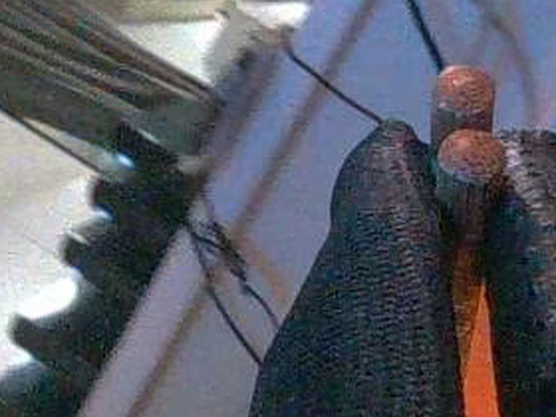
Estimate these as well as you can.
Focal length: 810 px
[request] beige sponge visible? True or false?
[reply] False.
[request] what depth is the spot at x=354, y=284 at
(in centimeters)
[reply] 7.0cm.
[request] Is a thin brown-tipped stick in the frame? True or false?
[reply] True.
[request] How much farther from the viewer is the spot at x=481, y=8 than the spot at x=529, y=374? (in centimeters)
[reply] 51.3cm.
